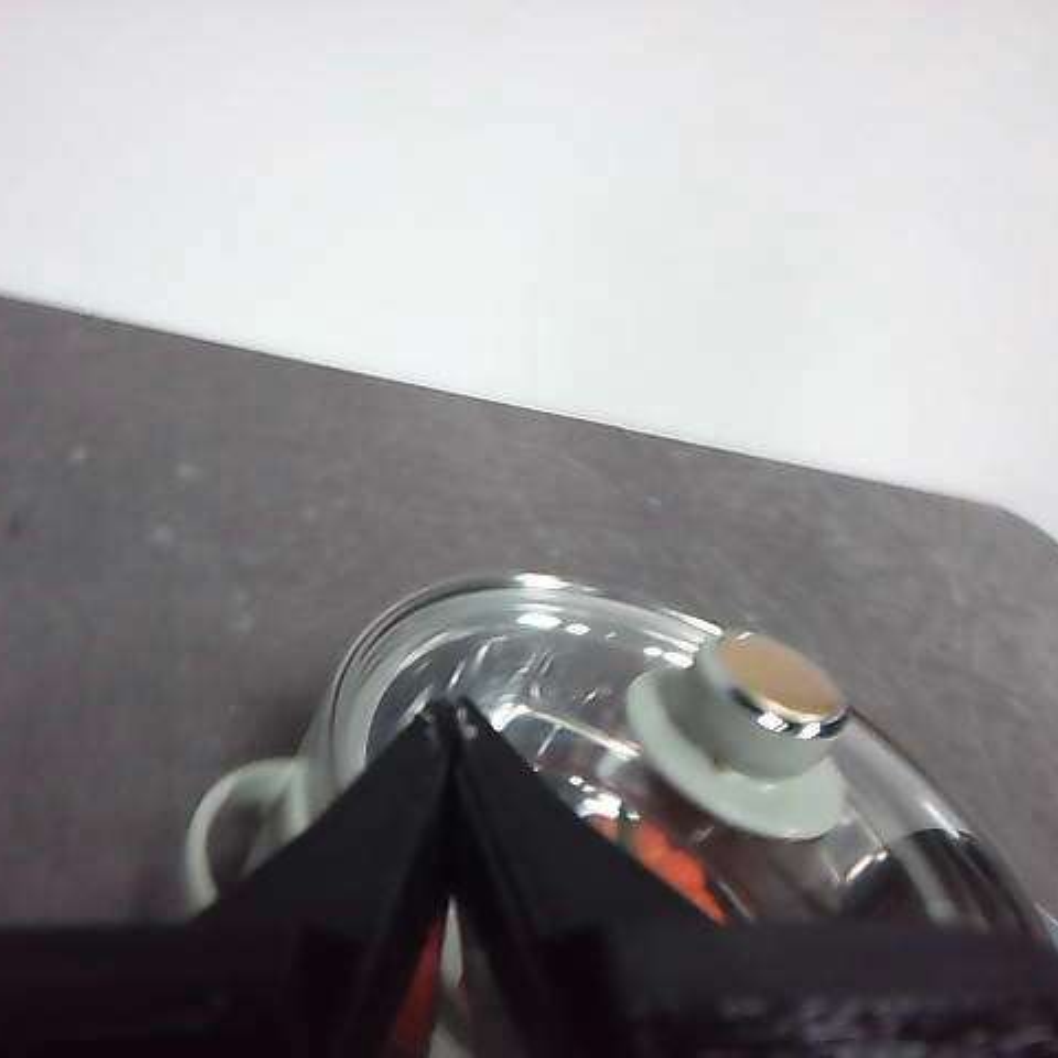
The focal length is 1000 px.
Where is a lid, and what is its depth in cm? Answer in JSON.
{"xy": [699, 739], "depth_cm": 28.9}
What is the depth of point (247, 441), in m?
0.681
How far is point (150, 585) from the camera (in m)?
0.530
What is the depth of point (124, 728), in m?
0.447
